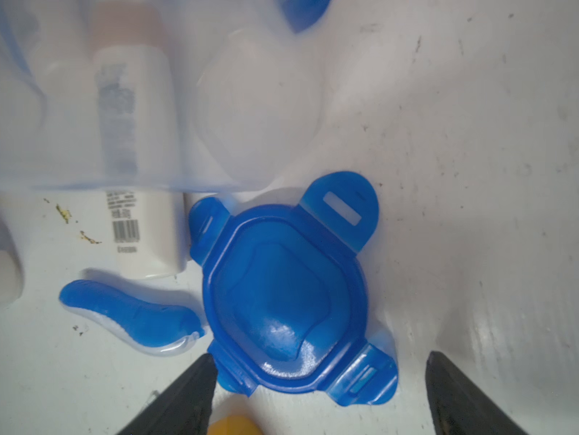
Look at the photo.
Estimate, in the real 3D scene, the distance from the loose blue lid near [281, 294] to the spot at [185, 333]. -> ~2.4 inches
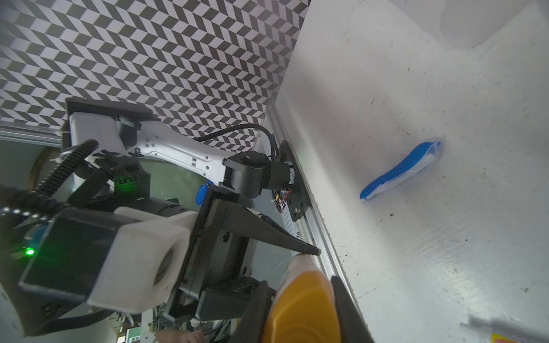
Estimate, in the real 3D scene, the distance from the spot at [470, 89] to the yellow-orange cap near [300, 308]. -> ~9.0 inches
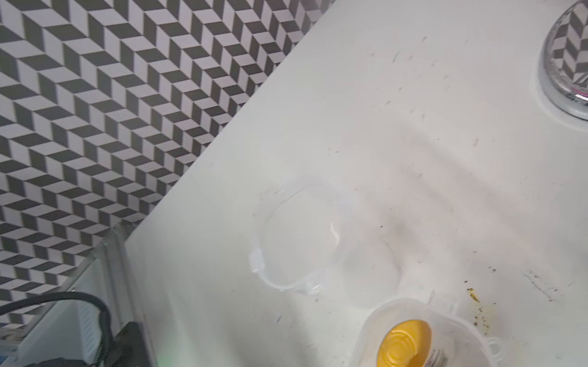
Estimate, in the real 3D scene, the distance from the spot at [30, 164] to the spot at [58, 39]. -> ~7.0 inches
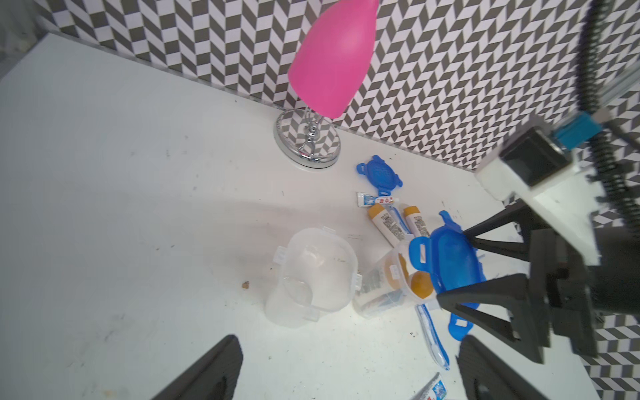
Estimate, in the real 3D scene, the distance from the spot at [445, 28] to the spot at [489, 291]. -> ~19.7 inches
